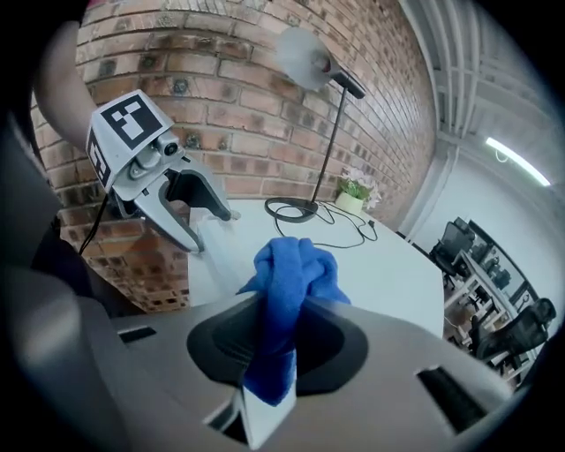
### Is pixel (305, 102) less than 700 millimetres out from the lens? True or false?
true

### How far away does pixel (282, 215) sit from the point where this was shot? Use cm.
roughly 36.0 centimetres

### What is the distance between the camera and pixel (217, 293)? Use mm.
roughly 151 millimetres

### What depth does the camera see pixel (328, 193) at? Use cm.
roughly 61.0 centimetres

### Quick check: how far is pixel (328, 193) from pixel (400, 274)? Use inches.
roughly 17.8 inches

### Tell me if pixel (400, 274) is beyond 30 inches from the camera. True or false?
false

